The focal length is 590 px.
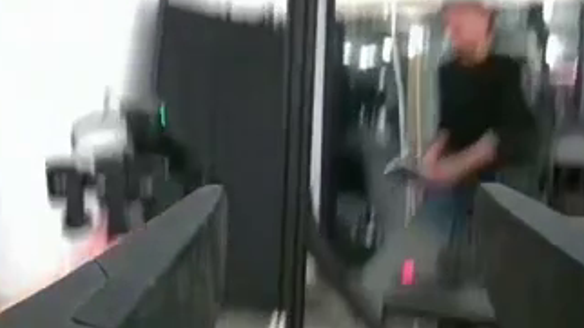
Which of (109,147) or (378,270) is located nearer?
(109,147)

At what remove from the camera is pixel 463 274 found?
1172 millimetres

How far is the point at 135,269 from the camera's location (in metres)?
0.073

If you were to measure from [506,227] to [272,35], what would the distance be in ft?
12.447

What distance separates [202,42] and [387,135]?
1.374 m

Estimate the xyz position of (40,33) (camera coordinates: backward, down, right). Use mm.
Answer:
(-3197, -724, -1389)

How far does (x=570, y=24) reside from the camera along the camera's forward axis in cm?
331.5

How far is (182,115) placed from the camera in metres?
3.478

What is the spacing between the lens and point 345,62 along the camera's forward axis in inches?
155.10

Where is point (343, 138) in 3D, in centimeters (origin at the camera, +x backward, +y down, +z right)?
(-406.5, -18.2, 36.0)

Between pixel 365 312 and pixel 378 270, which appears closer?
pixel 365 312

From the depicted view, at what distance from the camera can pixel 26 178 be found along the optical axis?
10.841 ft

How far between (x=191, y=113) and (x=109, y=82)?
0.514 meters

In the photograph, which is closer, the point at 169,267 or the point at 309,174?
the point at 169,267

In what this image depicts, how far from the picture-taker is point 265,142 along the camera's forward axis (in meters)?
3.811

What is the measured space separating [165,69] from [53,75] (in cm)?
61.4

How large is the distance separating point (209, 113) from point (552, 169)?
10.122ft

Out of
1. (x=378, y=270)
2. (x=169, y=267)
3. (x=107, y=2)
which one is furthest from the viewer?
(x=107, y=2)

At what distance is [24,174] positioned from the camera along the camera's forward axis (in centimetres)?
330.6

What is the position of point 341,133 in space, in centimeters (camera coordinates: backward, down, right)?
(-406.2, -22.0, 34.8)

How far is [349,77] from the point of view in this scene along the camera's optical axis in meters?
3.961

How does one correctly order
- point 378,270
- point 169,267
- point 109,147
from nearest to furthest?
1. point 169,267
2. point 109,147
3. point 378,270

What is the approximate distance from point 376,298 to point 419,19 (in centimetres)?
291.4
